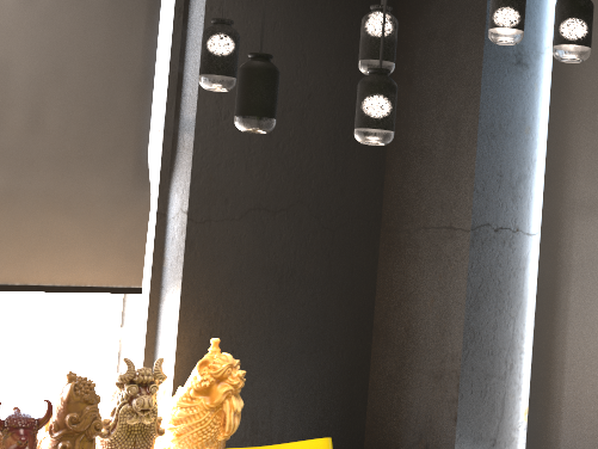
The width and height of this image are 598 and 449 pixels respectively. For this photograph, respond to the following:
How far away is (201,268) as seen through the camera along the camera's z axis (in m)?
4.89

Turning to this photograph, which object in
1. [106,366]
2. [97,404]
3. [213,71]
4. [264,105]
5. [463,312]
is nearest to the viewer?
[264,105]

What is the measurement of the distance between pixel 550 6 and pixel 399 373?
196cm

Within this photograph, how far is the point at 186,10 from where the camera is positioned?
497 centimetres

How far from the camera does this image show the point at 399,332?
527cm

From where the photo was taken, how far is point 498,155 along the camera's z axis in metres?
4.94

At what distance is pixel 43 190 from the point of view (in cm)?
469

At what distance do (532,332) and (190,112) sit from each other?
6.43ft

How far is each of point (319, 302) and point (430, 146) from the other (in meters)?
0.95

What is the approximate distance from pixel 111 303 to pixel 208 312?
1.86ft

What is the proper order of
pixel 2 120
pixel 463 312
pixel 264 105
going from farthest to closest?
pixel 463 312, pixel 2 120, pixel 264 105

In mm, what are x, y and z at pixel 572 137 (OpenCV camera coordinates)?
(1301, -411, 4932)

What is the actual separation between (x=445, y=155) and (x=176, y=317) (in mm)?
1474

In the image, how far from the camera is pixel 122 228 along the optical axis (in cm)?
490

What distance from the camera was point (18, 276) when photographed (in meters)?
4.66

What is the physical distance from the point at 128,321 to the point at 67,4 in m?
1.52

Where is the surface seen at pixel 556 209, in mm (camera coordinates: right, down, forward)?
(1237, -70, 4994)

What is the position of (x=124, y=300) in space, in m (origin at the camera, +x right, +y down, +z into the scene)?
(-0.84, 0.36, 5.21)

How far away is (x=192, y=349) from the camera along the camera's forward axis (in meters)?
4.89

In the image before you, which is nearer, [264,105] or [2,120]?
[264,105]

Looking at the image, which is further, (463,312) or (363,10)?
(363,10)

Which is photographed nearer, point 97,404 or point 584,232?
point 97,404

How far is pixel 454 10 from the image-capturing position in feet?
16.6
